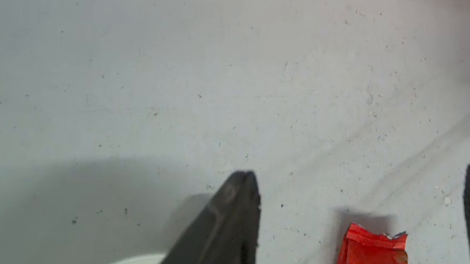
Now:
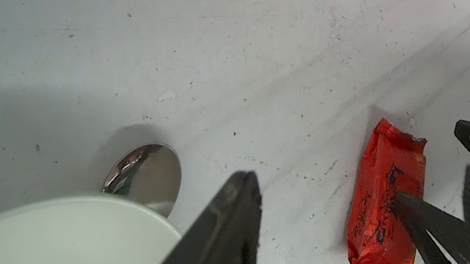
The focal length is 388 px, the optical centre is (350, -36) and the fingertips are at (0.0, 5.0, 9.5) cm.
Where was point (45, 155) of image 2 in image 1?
[131, 218]
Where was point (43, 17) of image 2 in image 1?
[136, 98]
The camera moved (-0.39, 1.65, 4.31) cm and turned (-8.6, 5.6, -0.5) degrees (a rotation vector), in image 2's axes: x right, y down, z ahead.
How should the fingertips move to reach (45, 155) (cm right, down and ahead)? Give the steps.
In image 1: (131, 218)
Lens distortion: small
Corrected for the turn = (131, 218) rotated by (8.6, -5.6, 0.5) degrees = (97, 152)
Shift in x = 97 - 45 = 52 px
Pixels from centre = 97 - 350 = -253 px
Depth = (focal length * move right - pixels from centre * move ahead) / shift = (388 * (-0.39) - (-253) * 4.31) / 52 = (-151.32 - (-1090.43)) / 52 = 939.11 / 52 = 18.1 cm
Right of the camera ≈ -14.3 cm
Down from the camera ≈ 8.4 cm
Offset = (right, down, depth) - fingertips = (-14.3, 8.4, 18.1) - (0.0, 5.0, 9.5) = (-14.3, 3.4, 8.6) cm
Is that point where the fingertips would close? no
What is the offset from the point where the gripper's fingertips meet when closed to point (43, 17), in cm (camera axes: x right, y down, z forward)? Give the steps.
In image 1: (136, 98)
Lens distortion: small
Corrected for the turn = (136, 98) rotated by (8.6, -5.6, 0.5) degrees = (93, 40)
Shift in x = 93 - 43 = 50 px
Pixels from centre = 93 - 350 = -257 px
Depth = (focal length * move right - pixels from centre * move ahead) / shift = (388 * (-0.39) - (-257) * 4.31) / 50 = (-151.32 - (-1107.67)) / 50 = 956.35 / 50 = 19.1 cm
Right of the camera ≈ -15.2 cm
Down from the camera ≈ 2.5 cm
Offset = (right, down, depth) - fingertips = (-15.2, 2.5, 19.1) - (0.0, 5.0, 9.5) = (-15.2, -2.5, 9.6) cm
Is that point where the fingertips would close? no
